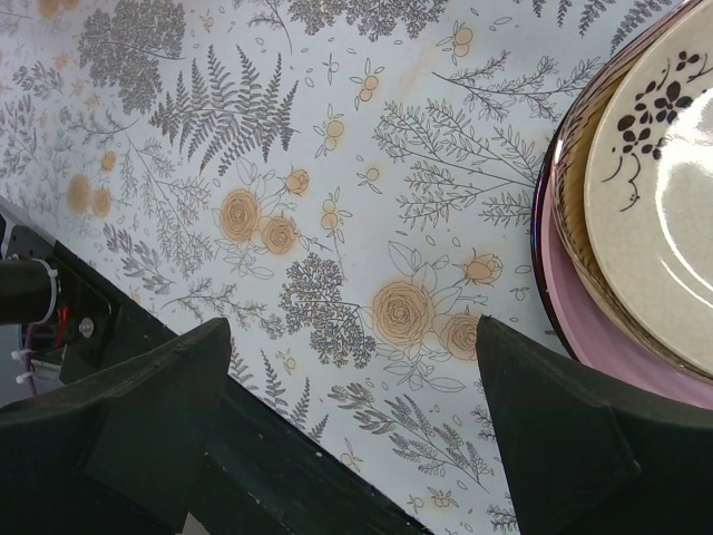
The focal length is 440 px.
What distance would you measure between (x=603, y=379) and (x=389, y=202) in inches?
7.60

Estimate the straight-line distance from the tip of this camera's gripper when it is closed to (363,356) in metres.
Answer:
0.133

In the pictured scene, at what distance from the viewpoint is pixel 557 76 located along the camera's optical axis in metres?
0.225

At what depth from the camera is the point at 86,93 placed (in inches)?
16.71

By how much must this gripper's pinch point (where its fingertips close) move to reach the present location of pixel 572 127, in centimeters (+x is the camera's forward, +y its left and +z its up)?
(2.3, -8.7, 7.7)

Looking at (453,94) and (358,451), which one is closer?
(453,94)

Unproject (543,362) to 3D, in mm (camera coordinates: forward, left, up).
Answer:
(101, -43, -21)

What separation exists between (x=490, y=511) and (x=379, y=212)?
0.183 m

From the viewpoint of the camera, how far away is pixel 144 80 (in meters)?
0.383

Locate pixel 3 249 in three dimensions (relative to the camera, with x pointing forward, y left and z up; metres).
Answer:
(0.482, 0.393, 0.026)

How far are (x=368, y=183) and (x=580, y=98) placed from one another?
0.131 metres

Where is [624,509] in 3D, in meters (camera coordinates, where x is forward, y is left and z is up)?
(0.068, -0.042, -0.037)

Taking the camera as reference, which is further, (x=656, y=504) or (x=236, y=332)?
(x=236, y=332)

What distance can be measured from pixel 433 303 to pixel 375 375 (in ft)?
0.194

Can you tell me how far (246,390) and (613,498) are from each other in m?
0.288

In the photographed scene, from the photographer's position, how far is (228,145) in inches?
13.15

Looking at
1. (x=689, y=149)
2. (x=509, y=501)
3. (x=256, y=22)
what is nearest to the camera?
(x=689, y=149)

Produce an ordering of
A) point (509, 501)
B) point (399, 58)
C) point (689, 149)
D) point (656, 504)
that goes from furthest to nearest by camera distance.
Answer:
point (399, 58)
point (509, 501)
point (689, 149)
point (656, 504)

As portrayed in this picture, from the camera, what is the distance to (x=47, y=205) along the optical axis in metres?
0.457

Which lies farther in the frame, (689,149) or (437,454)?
(437,454)

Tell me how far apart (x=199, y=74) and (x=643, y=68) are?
1.018 feet

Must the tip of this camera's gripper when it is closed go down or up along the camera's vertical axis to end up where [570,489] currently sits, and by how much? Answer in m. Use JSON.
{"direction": "down", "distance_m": 0.023}

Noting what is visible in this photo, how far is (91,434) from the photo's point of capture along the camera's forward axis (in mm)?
72

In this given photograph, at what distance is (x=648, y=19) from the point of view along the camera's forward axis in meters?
0.207

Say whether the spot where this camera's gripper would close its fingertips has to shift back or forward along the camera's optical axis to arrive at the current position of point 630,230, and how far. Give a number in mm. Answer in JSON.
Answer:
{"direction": "forward", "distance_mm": 24}

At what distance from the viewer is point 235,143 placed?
1.085 feet

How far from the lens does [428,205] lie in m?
0.258
